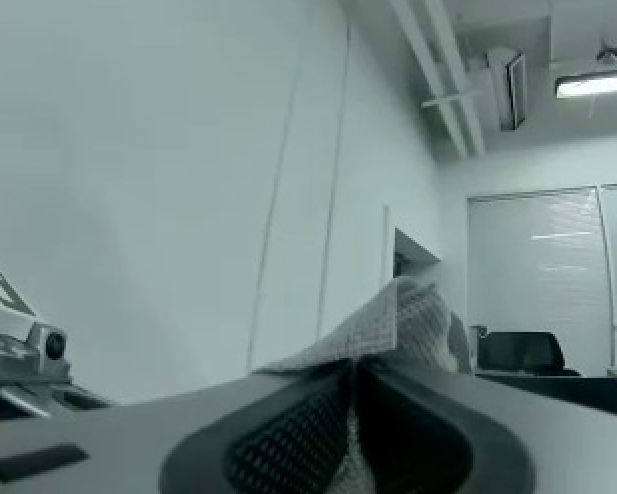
Question: Who's closer to the camera, point 304,93 or point 424,131?
A. point 304,93 B. point 424,131
Answer: A. point 304,93

Question: Who's closer to the camera, point 528,229 or point 312,267?
A. point 528,229 B. point 312,267
Answer: B. point 312,267

Question: Who's closer to the camera, point 336,97 or point 472,25?
A. point 472,25 B. point 336,97
Answer: B. point 336,97

Question: Work out how far point 350,191 is from the camera's viewpoint.
A. 2.6m B. 1.3m
Answer: B. 1.3m

Question: How far from point 528,229 is point 424,131?
A. 1.3m B. 2.0m C. 4.8m D. 3.1m
Answer: A. 1.3m

Question: How much distance lies between point 312,267 and point 304,93, point to point?
A. 0.7m B. 0.4m C. 1.0m
Answer: A. 0.7m

Question: What distance separates point 336,97 from point 472,25?
A. 3.5m B. 7.0m C. 13.8m D. 1.8m
Answer: D. 1.8m

